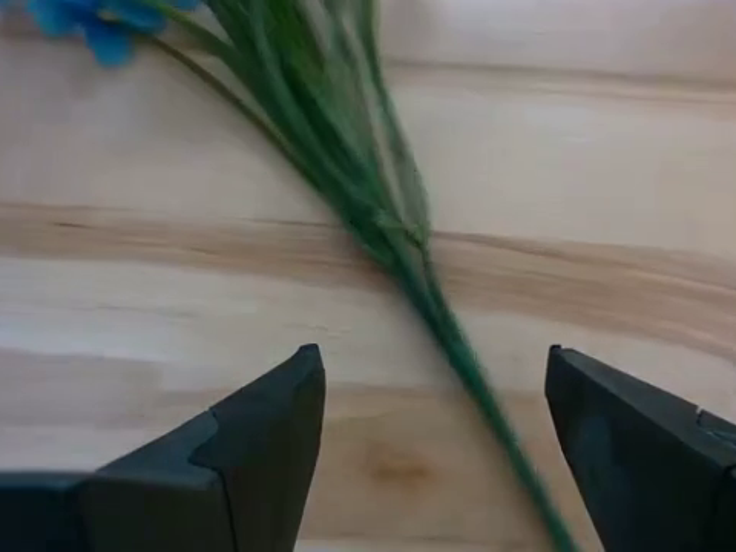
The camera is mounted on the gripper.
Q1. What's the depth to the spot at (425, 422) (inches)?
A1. Roughly 5.3 inches.

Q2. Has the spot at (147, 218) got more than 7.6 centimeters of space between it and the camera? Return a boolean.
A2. True

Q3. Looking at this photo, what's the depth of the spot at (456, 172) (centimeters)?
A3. It's about 14.9 centimeters away.

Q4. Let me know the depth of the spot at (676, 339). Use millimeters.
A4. 136 millimeters.

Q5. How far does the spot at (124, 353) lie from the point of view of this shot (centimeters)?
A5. 14.5 centimeters or so.

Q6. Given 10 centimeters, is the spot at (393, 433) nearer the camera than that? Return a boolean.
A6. False

